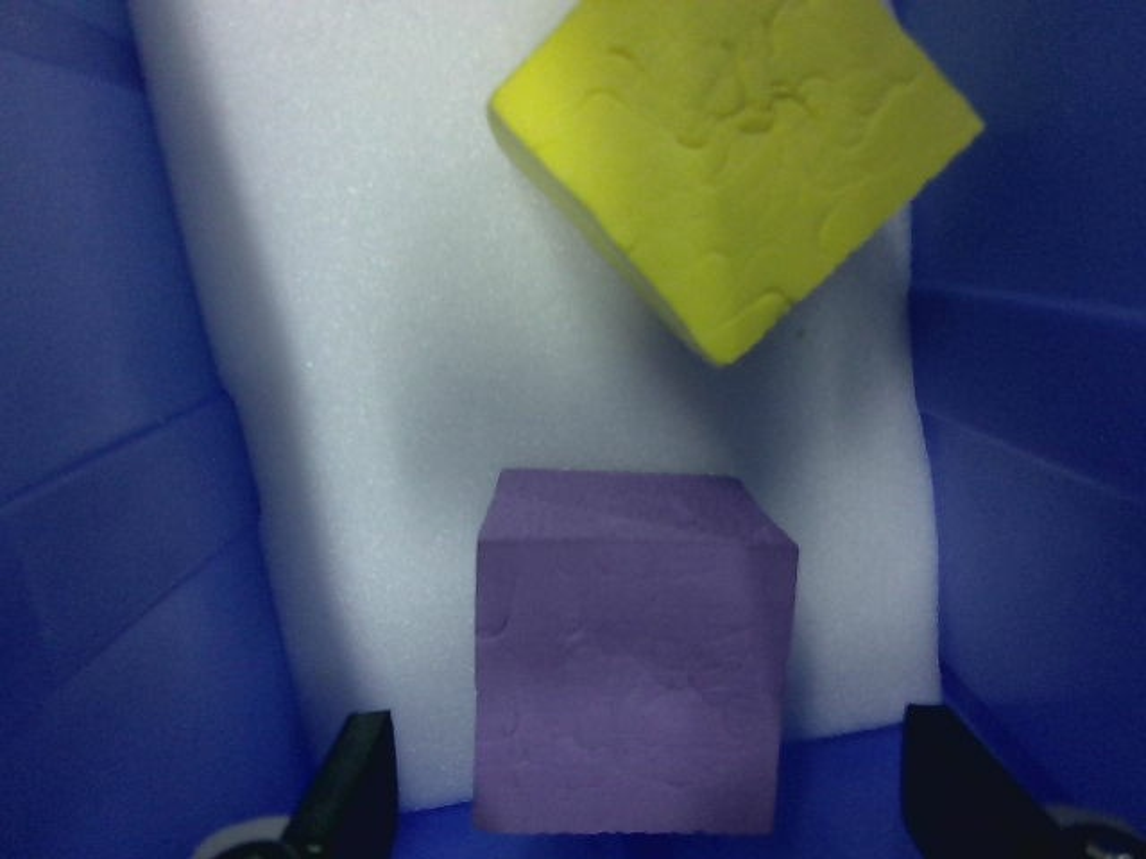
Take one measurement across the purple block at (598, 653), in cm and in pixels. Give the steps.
Actual size ≈ 6.0 cm
Edge pixels: (474, 651), (788, 658)
Apparent size = √((788 − 474)² + (658 − 651)²) = 314 px
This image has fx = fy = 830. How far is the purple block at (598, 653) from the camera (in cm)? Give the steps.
Depth = focal length × actual size / apparent size = 830 × 6.0 / 314 = 15.9 cm
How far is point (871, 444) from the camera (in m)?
0.208
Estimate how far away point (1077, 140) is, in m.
0.138
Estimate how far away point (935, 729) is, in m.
0.129
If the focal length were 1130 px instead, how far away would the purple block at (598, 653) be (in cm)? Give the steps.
Depth = focal length × actual size / apparent size = 1130 × 6.0 / 314 = 21.6 cm
